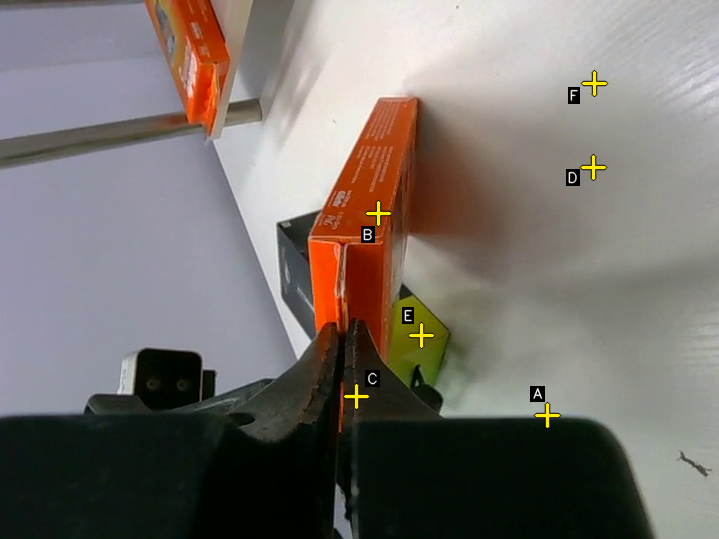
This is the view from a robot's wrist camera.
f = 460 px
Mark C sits 8.6 centimeters from the camera.
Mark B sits 16.4 centimeters from the camera.
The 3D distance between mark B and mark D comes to 10.4 centimeters.
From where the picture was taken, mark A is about 27.0 centimeters away.
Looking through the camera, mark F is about 18.7 centimeters away.
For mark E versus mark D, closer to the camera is mark D.
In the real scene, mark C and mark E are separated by 24.2 centimeters, point to point.
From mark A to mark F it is 18.3 centimeters.
